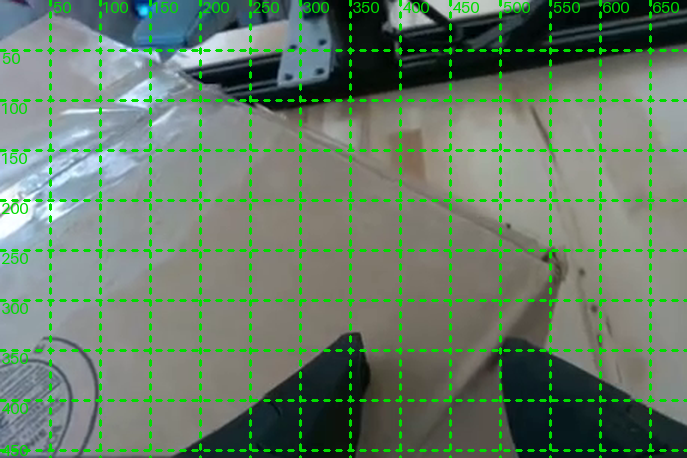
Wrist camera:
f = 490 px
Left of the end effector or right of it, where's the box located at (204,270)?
left
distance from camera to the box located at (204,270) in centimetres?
13.8 centimeters
